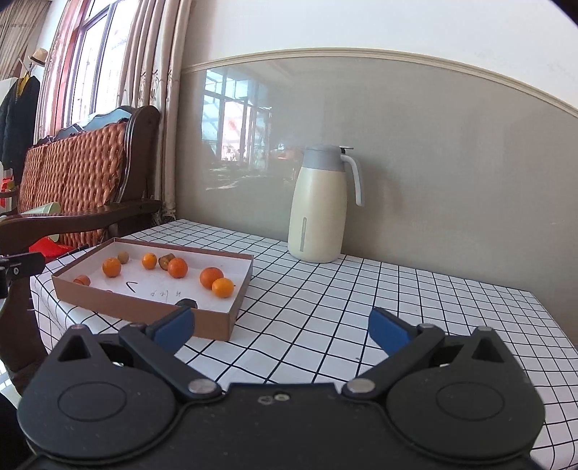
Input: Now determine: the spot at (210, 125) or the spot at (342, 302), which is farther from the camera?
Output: The farther one is the spot at (210, 125).
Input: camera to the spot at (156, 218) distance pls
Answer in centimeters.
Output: Somewhere near 91.5 cm.
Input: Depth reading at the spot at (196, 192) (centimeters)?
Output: Close to 90.0 cm.
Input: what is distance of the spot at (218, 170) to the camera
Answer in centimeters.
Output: The depth is 84.5 cm.
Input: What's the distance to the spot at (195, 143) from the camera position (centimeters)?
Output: I'd say 85.5 cm.
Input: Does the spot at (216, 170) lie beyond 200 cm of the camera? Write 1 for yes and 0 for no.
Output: 0
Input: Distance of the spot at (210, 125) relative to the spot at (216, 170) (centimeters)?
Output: I'd say 15.8 cm.
